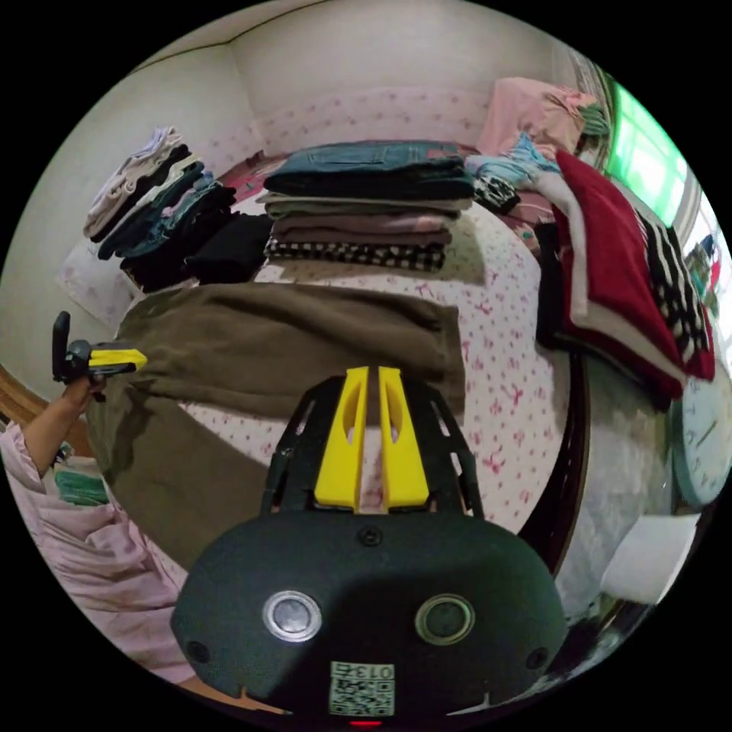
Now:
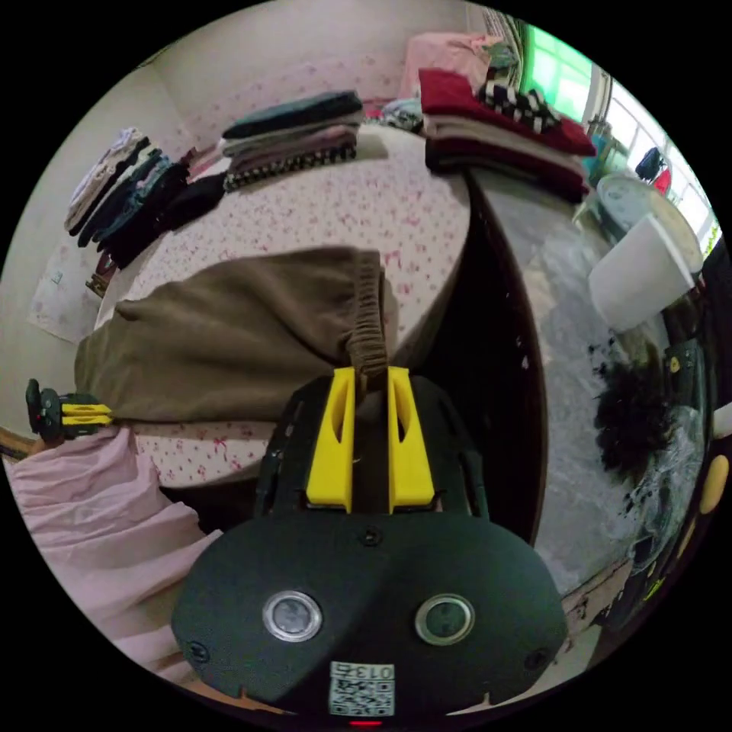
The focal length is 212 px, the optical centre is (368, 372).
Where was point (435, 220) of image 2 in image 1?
[519, 464]
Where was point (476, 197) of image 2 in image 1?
[574, 417]
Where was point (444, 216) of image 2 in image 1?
[530, 456]
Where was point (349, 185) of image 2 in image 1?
hidden
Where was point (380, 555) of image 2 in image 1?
on the gripper
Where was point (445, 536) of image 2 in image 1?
on the gripper
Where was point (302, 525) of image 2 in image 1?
on the gripper
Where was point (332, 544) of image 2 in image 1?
on the gripper
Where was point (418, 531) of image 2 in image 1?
on the gripper
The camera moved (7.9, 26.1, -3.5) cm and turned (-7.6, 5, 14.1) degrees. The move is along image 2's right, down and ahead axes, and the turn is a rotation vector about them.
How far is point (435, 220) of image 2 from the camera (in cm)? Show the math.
Same point in image 1: (519, 464)
Lens distortion: too large to triangulate
Depth by eye ~ 26.2 cm
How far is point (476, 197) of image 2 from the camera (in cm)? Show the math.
Same point in image 1: (574, 417)
Lens distortion: too large to triangulate
Depth by eye ~ 26.2 cm
